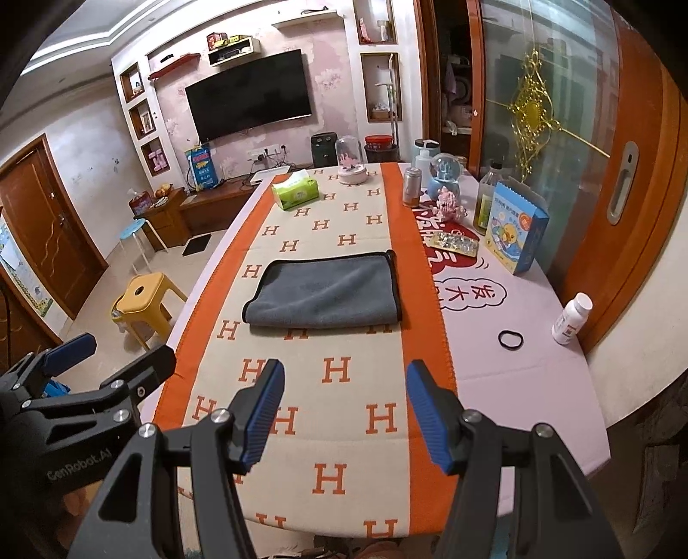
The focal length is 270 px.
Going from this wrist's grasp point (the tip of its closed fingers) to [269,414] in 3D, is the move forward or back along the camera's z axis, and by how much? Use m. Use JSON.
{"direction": "back", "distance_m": 0.031}

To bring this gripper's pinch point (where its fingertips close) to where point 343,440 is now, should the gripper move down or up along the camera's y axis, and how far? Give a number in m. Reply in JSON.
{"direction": "down", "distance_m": 0.170}

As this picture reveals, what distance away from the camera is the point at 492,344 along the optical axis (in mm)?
409

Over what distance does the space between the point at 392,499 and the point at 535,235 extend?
544 millimetres

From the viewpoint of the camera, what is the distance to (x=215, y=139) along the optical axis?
1919mm

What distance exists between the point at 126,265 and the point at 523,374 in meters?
3.390

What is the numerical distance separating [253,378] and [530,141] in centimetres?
87.3

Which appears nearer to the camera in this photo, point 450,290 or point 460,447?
point 460,447

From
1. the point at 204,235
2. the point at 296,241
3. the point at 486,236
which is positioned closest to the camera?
the point at 486,236

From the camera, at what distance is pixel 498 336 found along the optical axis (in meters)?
0.418

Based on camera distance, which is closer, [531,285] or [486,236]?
[531,285]

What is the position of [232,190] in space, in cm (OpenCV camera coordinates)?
(-99.8, -93.3, 204.7)

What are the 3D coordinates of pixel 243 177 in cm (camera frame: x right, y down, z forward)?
(-98.1, -113.8, 221.8)

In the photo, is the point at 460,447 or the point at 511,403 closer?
the point at 460,447

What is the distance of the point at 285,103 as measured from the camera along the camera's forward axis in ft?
5.639

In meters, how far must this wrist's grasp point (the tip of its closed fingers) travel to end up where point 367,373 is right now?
0.294

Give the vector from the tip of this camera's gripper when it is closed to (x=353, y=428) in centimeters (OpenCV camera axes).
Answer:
(1.1, 15.6, 21.9)

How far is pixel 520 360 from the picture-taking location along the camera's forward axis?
0.378 meters

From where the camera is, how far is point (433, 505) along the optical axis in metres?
0.253

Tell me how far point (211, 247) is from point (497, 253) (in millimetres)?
2228

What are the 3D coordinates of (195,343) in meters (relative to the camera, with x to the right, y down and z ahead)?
(-0.316, 0.101, 0.482)

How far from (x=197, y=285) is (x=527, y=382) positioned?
29.97 inches

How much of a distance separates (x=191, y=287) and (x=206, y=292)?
147.4 centimetres

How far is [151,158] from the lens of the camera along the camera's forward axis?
191.4 centimetres

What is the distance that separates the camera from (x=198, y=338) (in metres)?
0.491

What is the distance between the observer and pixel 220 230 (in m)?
2.286

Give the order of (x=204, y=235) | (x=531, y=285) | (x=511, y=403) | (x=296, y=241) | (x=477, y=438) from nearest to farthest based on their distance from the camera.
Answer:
(x=477, y=438), (x=511, y=403), (x=531, y=285), (x=296, y=241), (x=204, y=235)
